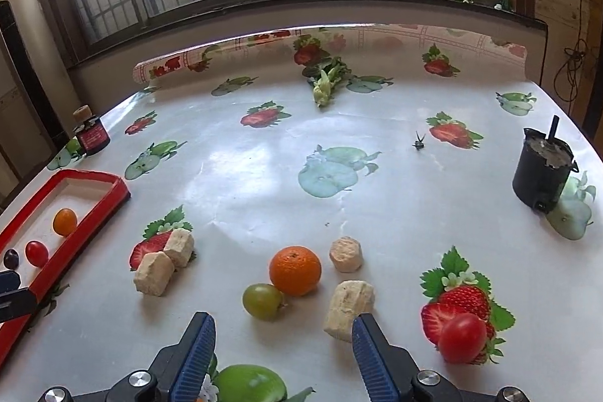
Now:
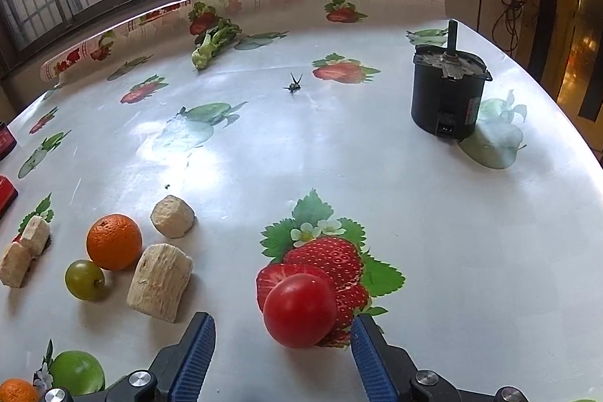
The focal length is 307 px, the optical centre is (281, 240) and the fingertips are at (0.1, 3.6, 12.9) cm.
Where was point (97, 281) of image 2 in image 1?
[281, 304]
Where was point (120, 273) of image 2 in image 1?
[296, 298]
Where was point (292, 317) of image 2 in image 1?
[465, 345]
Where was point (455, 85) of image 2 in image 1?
[552, 171]
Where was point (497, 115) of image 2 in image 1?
[574, 193]
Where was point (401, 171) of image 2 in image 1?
[511, 238]
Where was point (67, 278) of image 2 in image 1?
[247, 299]
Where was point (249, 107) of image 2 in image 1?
[384, 158]
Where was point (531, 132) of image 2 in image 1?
[597, 211]
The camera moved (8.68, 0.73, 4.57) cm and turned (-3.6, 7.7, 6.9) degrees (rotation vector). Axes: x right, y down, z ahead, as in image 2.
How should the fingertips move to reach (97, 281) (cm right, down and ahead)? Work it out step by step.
In image 1: (281, 304)
Lens distortion: too large to triangulate
Depth by eye ≈ 15.9 cm
Right of the camera ≈ -11.0 cm
Down from the camera ≈ 2.5 cm
From the fingertips = (right, down, depth) - fingertips = (-11.0, 2.5, 15.9) - (0.1, 3.6, 12.9) = (-11.1, -1.1, 3.0) cm
Would the fingertips close on that exact spot? no
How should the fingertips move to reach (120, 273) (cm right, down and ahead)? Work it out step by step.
In image 1: (296, 298)
Lens distortion: too large to triangulate
Depth by eye ≈ 17.6 cm
Right of the camera ≈ -10.3 cm
Down from the camera ≈ 2.1 cm
From the fingertips = (right, down, depth) - fingertips = (-10.3, 2.1, 17.6) - (0.1, 3.6, 12.9) = (-10.4, -1.5, 4.7) cm
Would the fingertips close on that exact spot? no
